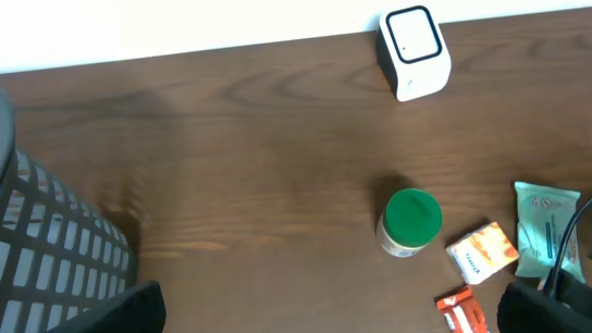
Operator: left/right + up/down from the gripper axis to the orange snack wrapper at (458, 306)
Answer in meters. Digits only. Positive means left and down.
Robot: -0.163, 0.271
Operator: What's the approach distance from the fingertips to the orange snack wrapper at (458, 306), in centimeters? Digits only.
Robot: 25.5
